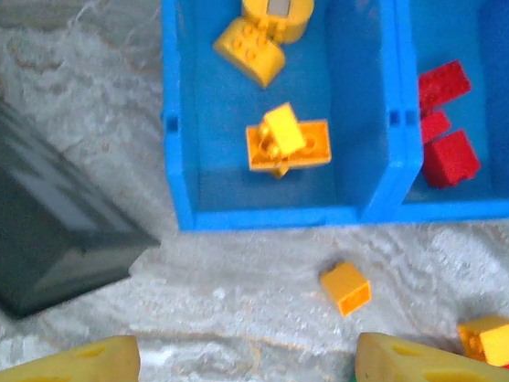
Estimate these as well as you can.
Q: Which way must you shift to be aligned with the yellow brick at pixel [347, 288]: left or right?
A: right
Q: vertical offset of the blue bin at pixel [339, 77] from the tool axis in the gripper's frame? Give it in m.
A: 0.050 m up
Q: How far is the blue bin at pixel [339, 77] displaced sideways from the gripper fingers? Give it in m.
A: 0.082 m right
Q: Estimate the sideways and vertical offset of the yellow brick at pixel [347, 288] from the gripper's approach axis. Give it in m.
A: 0.088 m right and 0.113 m down
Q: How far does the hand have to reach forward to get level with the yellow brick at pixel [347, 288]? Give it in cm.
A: roughly 18.4 cm
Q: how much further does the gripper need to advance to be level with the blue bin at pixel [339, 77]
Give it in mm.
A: roughly 269 mm
